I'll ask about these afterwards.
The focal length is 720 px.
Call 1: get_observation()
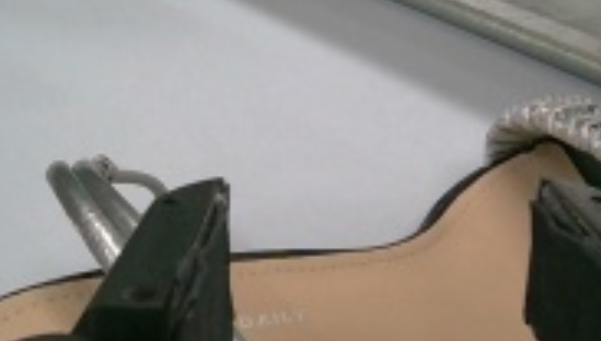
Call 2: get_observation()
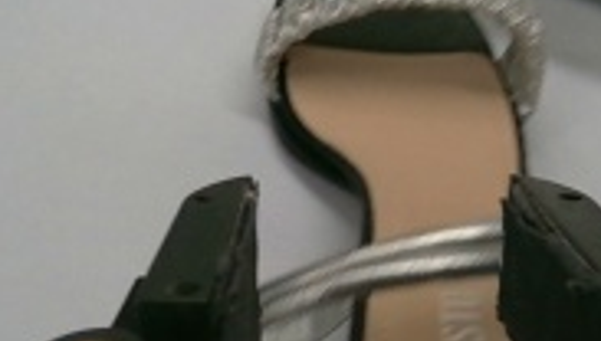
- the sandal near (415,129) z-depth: 9.2 inches
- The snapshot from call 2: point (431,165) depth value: 8.7 inches
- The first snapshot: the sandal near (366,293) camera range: 7.0 inches
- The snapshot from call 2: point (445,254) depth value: 7.0 inches
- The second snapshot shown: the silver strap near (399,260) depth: 7.1 inches
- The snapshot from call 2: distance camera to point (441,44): 10.5 inches
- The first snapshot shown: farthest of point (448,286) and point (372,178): point (372,178)
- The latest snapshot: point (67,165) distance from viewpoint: 10.3 inches
